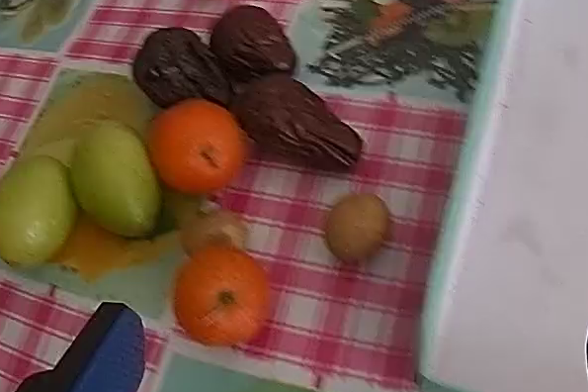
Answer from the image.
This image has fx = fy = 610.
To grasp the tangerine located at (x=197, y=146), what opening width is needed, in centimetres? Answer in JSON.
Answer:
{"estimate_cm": 3.7}
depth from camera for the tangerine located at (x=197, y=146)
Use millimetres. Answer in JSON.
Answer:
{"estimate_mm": 225}
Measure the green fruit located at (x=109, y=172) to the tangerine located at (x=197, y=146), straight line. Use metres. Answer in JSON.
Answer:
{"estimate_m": 0.037}
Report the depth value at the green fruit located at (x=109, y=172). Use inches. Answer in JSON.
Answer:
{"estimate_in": 8.7}
